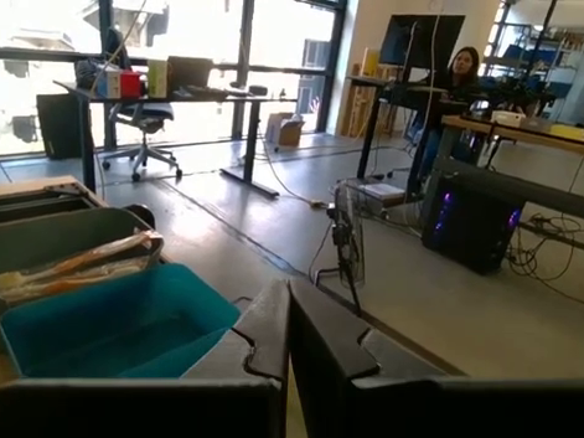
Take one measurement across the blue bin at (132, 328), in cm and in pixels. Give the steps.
Physical size: about 20.2 cm
Edge pixels: (15, 365), (229, 304)
Apparent size = sqrt((229 - 15)^2 + (365 - 304)^2) = 223 px
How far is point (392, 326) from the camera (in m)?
1.885
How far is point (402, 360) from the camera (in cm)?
6.2
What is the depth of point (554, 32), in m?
4.123
